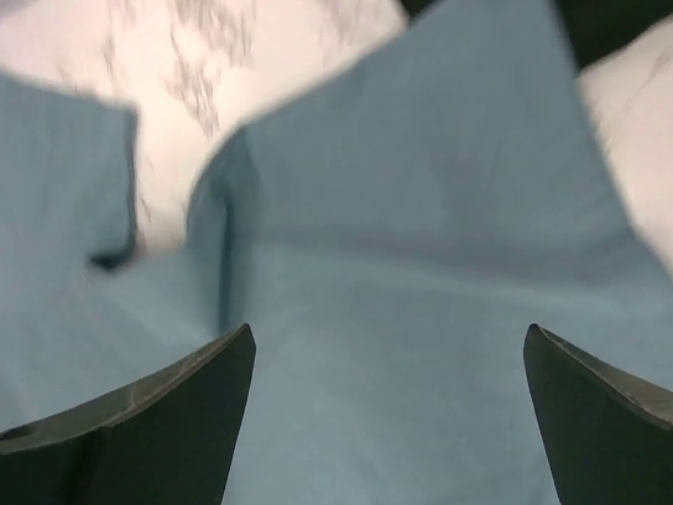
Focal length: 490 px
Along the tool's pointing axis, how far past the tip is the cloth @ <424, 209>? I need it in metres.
0.127 metres
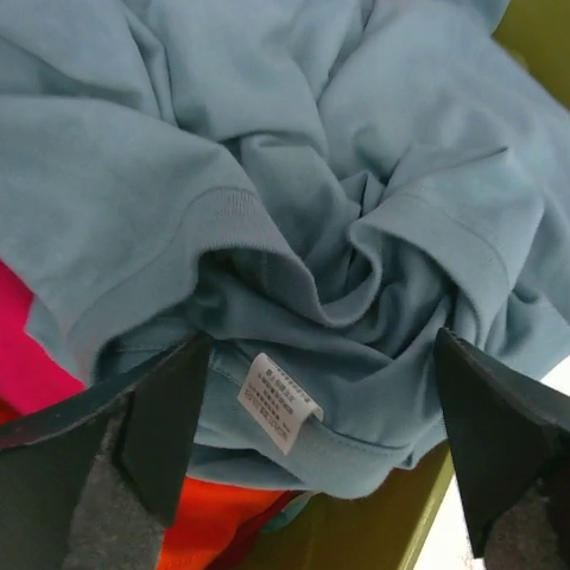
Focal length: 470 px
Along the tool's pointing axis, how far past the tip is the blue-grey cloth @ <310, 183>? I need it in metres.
0.048 metres
